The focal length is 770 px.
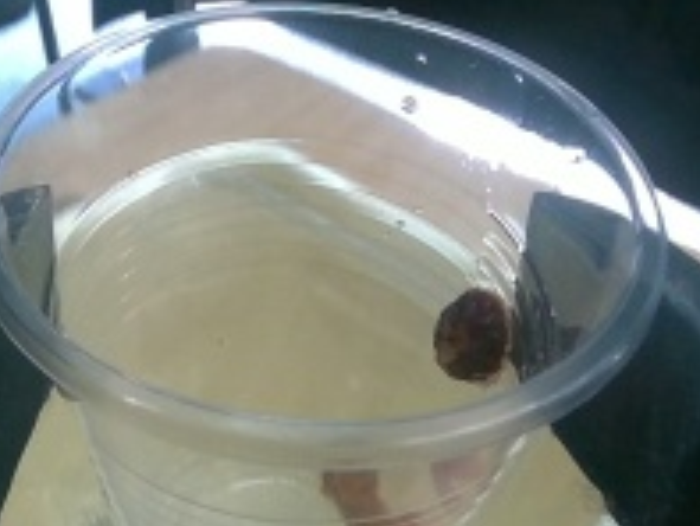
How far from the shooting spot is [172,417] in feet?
0.202

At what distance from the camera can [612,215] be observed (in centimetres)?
9.3

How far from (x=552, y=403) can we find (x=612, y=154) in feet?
0.118

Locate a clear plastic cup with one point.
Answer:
(300, 328)

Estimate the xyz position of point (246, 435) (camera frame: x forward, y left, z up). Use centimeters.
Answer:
(6.2, 0.8, -1.4)

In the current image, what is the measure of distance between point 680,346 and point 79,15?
1964 millimetres

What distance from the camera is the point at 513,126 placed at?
0.362ft

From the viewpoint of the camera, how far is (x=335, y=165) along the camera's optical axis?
5.36 inches

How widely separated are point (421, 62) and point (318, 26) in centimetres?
1.7

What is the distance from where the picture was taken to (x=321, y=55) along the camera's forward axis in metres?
0.123

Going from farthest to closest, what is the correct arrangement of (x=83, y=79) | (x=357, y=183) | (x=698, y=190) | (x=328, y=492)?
(x=698, y=190), (x=357, y=183), (x=83, y=79), (x=328, y=492)

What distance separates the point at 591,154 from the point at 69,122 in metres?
0.065

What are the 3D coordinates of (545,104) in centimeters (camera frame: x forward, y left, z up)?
(10.3, -2.4, 2.0)

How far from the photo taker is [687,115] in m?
1.257

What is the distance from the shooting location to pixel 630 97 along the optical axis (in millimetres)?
1290

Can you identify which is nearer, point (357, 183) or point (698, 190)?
point (357, 183)

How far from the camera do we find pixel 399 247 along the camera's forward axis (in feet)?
0.452
